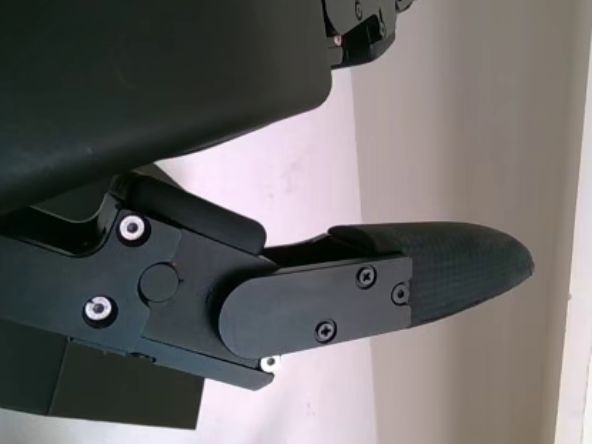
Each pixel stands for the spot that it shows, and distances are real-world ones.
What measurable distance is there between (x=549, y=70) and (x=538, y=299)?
0.648 feet

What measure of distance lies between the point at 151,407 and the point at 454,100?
0.362 meters

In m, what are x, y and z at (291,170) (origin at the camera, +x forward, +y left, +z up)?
(0.381, 0.003, 0.035)

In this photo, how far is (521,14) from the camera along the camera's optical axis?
1.411 ft

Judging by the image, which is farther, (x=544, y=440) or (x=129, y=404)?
(x=544, y=440)

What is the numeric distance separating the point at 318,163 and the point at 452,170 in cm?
13.4

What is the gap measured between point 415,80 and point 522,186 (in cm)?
12.6

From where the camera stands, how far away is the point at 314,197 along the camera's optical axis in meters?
0.417

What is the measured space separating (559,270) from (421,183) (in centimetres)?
14.0

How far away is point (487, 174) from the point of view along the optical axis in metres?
0.480

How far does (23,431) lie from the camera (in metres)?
0.193

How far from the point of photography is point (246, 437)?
329 mm

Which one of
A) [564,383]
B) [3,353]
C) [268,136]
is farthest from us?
[564,383]

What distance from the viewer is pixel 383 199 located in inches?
20.11

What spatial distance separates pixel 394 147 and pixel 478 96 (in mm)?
81

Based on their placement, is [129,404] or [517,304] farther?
[517,304]

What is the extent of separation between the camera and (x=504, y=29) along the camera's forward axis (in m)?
0.437

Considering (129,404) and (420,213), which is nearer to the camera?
(129,404)

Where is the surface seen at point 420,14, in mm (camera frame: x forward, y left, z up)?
(452, -100, 166)

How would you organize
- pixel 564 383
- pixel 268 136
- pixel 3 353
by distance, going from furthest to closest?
pixel 564 383
pixel 268 136
pixel 3 353

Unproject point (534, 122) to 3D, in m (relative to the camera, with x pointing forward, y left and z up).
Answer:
(0.453, -0.192, 0.080)

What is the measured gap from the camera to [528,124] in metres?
0.455

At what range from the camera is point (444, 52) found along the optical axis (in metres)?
0.457
